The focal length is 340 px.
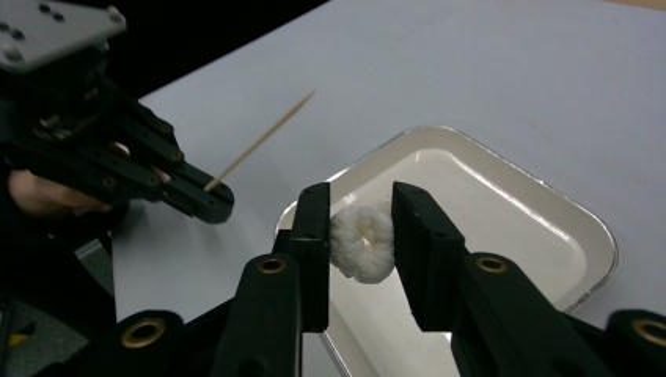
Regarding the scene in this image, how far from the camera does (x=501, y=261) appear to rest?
0.069 m

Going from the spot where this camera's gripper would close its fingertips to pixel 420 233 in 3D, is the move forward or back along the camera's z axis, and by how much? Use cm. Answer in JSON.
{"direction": "back", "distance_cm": 3.5}

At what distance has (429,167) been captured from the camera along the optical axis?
0.812 feet

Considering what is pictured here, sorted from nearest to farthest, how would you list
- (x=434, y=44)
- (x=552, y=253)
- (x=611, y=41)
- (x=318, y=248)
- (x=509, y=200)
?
1. (x=318, y=248)
2. (x=552, y=253)
3. (x=509, y=200)
4. (x=611, y=41)
5. (x=434, y=44)

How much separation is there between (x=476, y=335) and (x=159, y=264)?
25.7 centimetres

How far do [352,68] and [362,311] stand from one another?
266 millimetres

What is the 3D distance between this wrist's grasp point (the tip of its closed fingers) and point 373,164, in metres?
0.143

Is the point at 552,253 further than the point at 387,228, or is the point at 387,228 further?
the point at 552,253

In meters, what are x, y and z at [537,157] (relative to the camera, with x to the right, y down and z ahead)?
(0.139, -0.020, 0.229)

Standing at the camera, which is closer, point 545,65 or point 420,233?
point 420,233

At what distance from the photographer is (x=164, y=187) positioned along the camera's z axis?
7.96 inches

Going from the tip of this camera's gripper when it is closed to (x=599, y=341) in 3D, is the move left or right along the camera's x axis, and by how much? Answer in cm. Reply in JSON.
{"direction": "right", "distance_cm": 3.6}

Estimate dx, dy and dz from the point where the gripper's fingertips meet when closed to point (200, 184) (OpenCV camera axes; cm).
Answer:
(-9.3, -0.9, 10.4)

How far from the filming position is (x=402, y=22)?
1.322 feet

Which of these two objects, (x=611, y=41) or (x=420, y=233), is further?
(x=611, y=41)

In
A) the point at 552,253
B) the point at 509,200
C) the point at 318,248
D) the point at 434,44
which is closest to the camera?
the point at 318,248

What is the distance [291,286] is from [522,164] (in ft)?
0.718

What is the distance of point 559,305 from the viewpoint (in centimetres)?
16.1

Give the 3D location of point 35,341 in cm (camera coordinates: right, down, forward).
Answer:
(-92.5, 47.9, 105.8)

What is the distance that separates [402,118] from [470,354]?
0.251m

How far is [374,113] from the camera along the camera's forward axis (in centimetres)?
30.9

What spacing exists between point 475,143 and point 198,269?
213 millimetres

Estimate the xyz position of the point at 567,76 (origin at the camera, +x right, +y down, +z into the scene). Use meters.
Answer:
(0.189, -0.090, 0.272)

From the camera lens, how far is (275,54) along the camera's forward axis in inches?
17.37

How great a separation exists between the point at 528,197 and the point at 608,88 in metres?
0.128

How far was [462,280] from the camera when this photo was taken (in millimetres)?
68

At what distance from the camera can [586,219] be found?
0.580 feet
